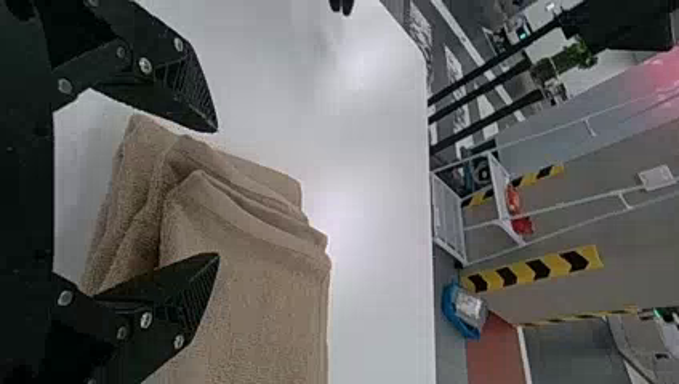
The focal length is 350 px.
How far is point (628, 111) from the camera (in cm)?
199.7
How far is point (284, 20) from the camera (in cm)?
51.7
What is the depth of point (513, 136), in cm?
258.9
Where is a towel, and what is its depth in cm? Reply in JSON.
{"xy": [196, 202], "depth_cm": 27.5}
